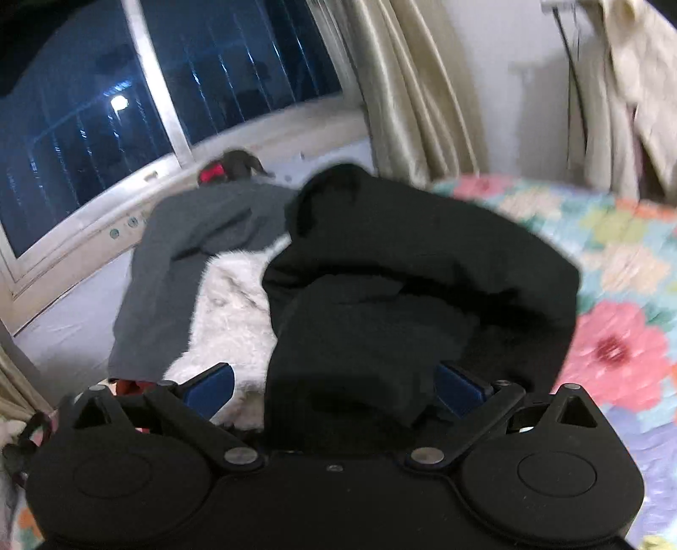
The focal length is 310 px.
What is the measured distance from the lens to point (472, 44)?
93.6 centimetres

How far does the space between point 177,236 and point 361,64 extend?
896 millimetres

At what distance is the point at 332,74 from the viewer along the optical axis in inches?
43.30

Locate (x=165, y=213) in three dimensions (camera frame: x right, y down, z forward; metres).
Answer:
(-0.240, -0.117, 0.401)

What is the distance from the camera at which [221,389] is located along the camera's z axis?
119 mm

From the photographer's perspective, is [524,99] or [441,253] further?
[524,99]

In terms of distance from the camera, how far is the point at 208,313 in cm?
27.8

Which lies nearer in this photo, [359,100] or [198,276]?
[198,276]

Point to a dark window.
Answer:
(85, 126)

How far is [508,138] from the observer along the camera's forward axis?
111.6 centimetres

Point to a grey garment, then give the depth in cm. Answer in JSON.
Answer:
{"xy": [190, 236], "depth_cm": 35.3}

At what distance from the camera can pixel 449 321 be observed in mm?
224

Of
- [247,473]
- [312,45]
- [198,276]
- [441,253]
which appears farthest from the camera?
[312,45]

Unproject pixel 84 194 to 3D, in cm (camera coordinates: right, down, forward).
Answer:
(-88.6, -36.1, 83.6)

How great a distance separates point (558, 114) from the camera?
0.849 meters

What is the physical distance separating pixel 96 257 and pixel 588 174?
157.9cm

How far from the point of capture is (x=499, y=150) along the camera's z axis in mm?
1184

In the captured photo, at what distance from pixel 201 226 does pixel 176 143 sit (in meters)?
0.694

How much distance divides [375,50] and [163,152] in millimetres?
777
